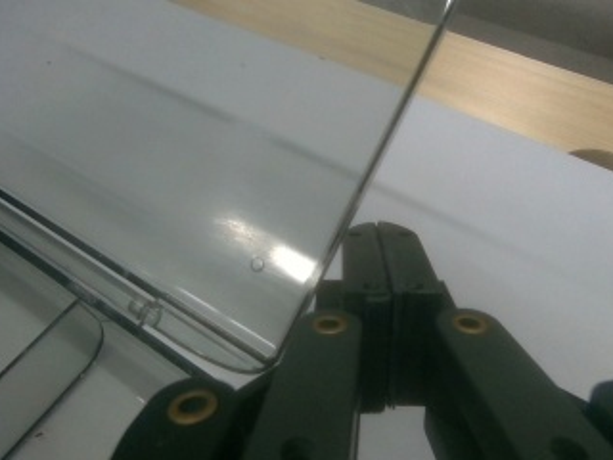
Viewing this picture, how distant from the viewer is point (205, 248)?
155 mm

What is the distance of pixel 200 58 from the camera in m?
0.227

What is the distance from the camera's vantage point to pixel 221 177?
177mm

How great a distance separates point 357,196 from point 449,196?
0.126 feet

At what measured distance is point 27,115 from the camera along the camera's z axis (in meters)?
0.203

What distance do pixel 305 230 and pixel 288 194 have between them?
0.065ft

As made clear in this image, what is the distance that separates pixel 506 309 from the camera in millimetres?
137

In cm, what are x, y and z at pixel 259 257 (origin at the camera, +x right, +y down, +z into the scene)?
(-1.7, 1.0, 15.2)

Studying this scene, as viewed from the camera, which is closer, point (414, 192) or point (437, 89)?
point (414, 192)

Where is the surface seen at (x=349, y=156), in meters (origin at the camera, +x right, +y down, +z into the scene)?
(0.019, -0.032, 0.181)

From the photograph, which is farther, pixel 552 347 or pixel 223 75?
pixel 223 75

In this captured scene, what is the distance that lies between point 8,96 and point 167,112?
0.263 ft

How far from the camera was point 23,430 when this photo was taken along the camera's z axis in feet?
0.401

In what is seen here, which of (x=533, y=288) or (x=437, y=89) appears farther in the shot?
(x=437, y=89)

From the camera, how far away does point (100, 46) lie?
23.6cm

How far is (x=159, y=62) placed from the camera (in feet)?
0.740

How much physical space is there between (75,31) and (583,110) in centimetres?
29.2

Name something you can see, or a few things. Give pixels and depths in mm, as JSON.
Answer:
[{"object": "lid", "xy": [171, 163], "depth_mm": 182}]
